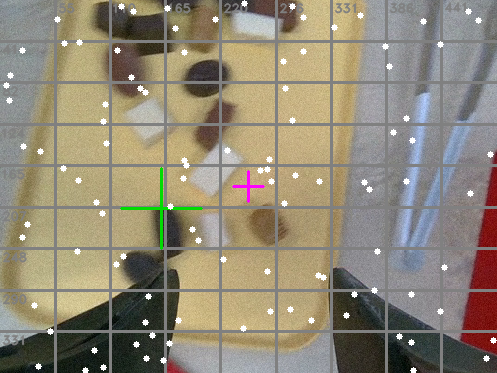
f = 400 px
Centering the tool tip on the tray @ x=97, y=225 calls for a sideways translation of 11.1 cm to the left.
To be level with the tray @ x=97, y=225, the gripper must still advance 9.2 cm.
